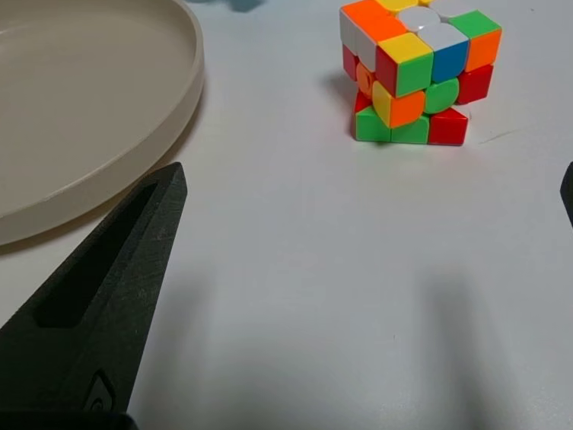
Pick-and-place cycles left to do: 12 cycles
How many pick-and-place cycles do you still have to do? I have 12 cycles left to do.
Give me the depth of the brown plate located at (18, 109). about 11.8 in
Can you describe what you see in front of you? I see a pale, smooth surface with a scrambled puzzle cube near the top, its layers partly turned. A round beige dish or tray is partly visible at the upper left. Dark gripper fingers show at the left and right edges.
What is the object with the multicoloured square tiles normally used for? It is a puzzle that people twist and turn to make each side a single colour.
Guess how far the puzzle cube located at (421, 64) is from the lens. about 8.4 in
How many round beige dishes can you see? Just one.
